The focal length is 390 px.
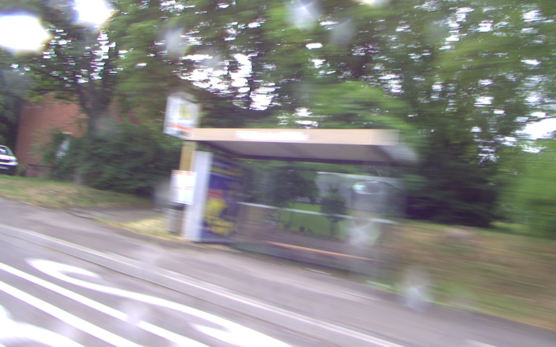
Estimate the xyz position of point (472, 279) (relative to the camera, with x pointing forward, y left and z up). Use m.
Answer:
(7.16, -3.69, -1.94)

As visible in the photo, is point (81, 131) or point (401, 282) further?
point (81, 131)

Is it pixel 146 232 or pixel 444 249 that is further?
pixel 146 232

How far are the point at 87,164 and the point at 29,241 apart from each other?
11024 mm

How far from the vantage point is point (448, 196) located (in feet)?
54.9

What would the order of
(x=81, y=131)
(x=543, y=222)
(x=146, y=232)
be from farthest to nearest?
(x=81, y=131) > (x=146, y=232) > (x=543, y=222)

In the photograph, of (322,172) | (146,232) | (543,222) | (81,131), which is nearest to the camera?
(543,222)

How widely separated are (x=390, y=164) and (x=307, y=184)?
94.8 inches

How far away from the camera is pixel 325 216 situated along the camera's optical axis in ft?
29.5

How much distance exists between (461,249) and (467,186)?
39.7ft

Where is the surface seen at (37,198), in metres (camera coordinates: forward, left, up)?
(14.90, 9.09, -0.92)

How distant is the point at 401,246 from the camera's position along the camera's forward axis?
860 centimetres

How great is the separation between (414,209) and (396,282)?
1240 cm

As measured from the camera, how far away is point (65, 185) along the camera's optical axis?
1731 centimetres

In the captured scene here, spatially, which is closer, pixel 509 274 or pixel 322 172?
pixel 509 274

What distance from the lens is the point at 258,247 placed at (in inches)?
368

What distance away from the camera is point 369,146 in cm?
626

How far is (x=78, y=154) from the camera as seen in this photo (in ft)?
61.9

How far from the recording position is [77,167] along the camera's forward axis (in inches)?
674

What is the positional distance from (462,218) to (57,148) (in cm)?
1971

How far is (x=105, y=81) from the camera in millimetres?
18459

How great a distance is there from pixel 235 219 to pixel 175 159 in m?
10.9

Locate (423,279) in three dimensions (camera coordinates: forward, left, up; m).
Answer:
(7.38, -2.84, -1.99)
